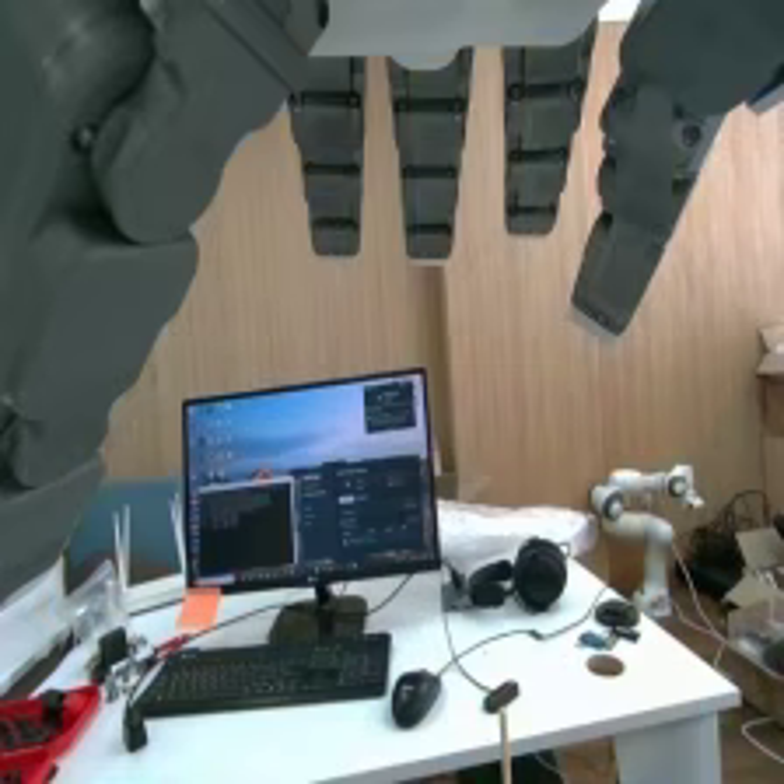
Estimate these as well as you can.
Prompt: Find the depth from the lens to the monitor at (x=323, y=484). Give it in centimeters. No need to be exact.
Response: Maybe 102 centimeters.

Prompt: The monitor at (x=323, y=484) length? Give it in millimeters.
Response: Around 527 millimeters long.

